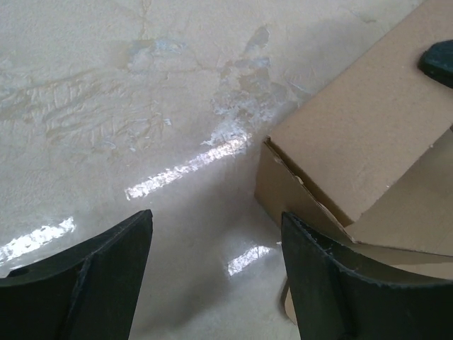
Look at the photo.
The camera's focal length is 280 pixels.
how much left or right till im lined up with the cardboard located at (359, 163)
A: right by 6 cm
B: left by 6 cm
A
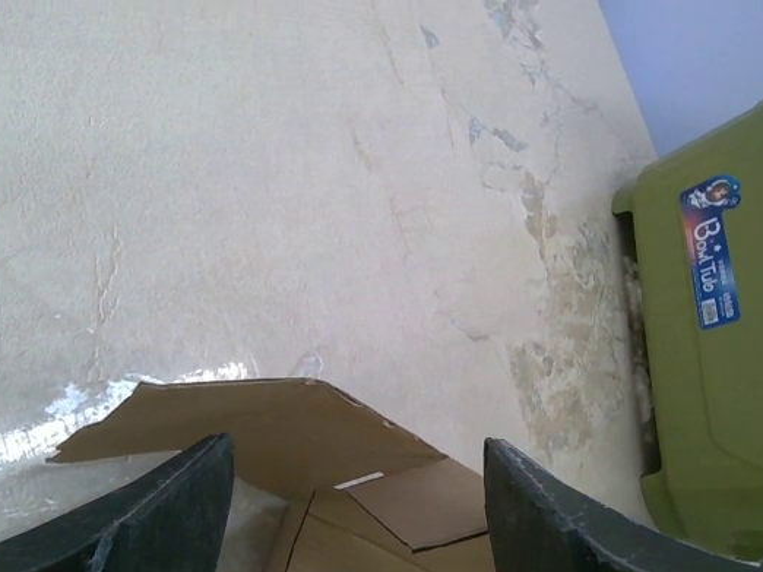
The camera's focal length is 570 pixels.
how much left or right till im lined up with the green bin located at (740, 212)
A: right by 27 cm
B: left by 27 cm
A
